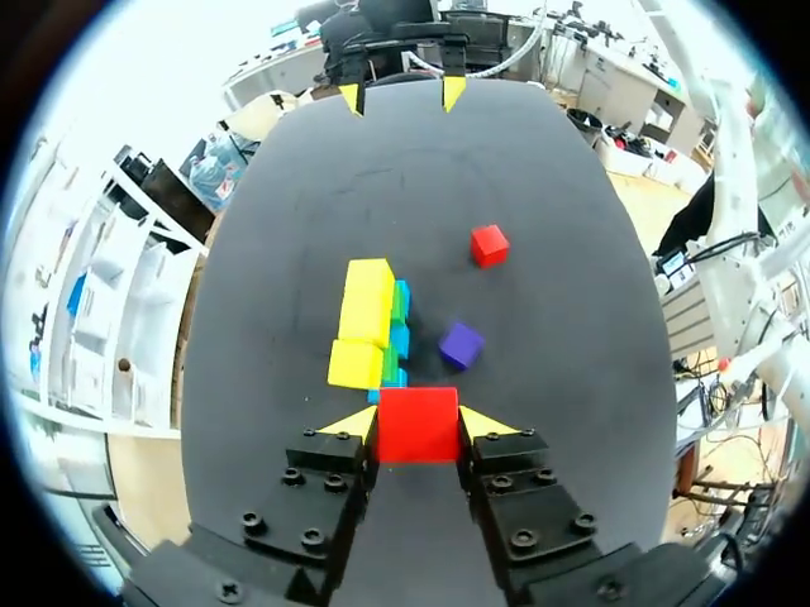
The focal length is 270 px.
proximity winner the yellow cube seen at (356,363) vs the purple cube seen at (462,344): yellow cube
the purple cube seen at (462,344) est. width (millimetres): 32
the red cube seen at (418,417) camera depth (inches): 3.8
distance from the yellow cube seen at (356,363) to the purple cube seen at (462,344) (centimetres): 9.9
